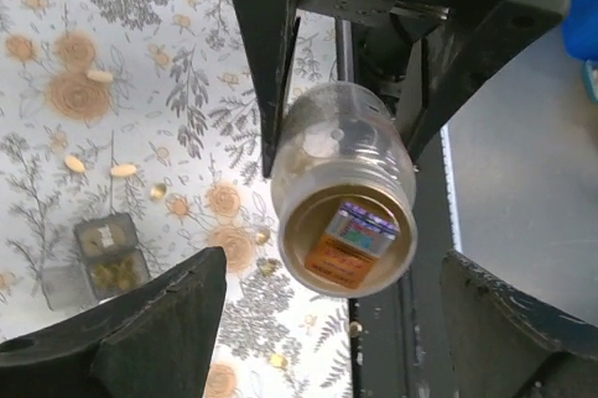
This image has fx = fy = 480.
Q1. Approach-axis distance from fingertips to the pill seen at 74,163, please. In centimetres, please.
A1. 17.4 cm

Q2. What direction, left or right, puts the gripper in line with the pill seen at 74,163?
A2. left

